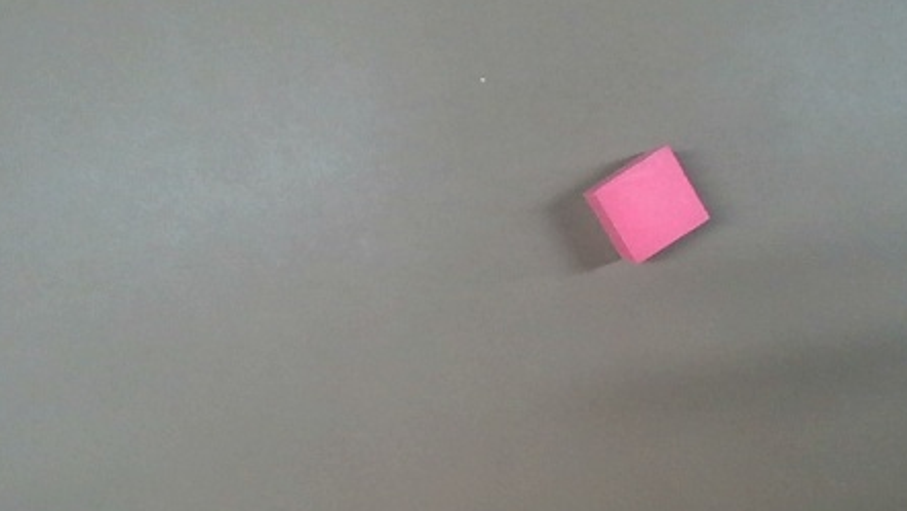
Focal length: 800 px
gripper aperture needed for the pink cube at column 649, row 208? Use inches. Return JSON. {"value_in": 2.5}
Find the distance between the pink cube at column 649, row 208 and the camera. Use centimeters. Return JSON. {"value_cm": 54.4}
